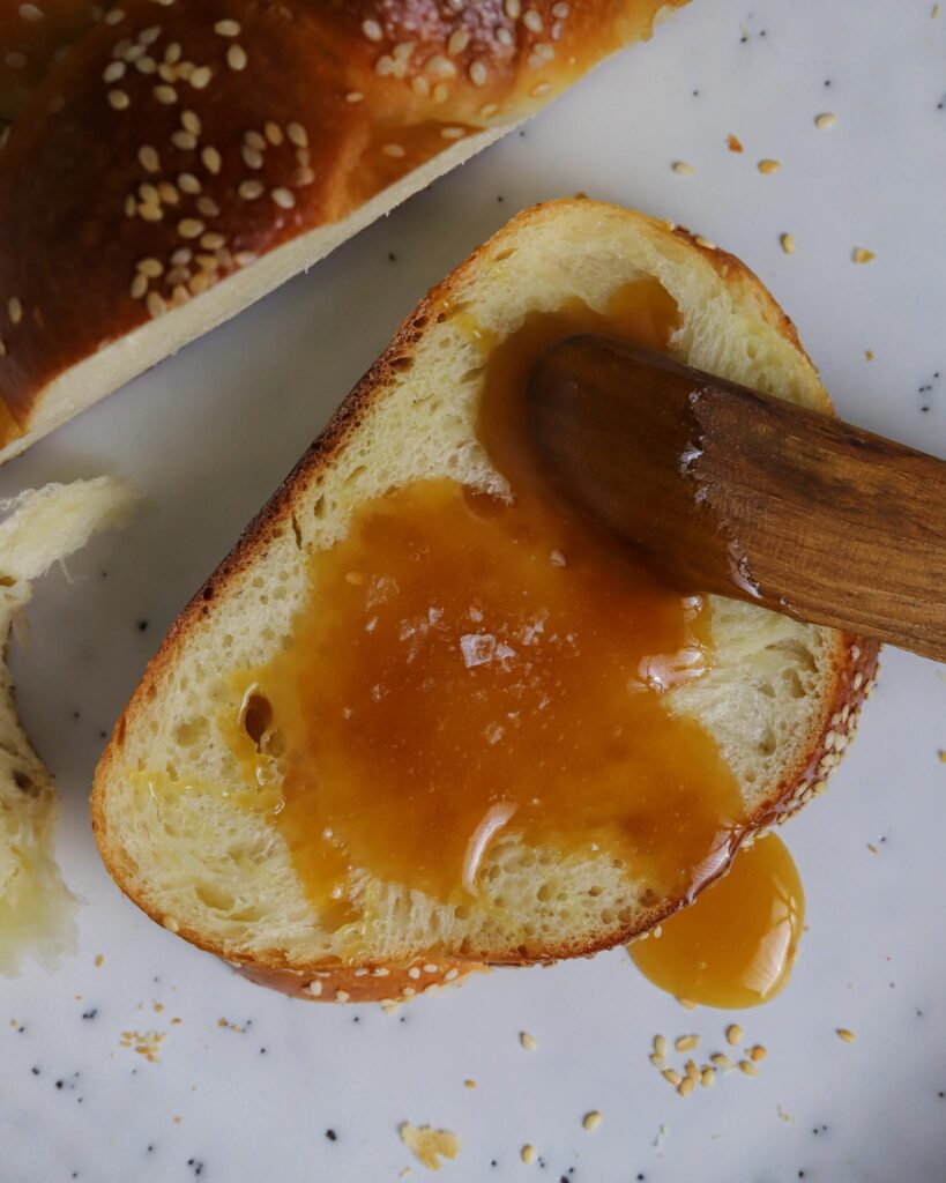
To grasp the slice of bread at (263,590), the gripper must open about 7.8 cm.
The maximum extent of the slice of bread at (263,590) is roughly 11.5 cm.
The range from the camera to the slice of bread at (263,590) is 21.1 cm.
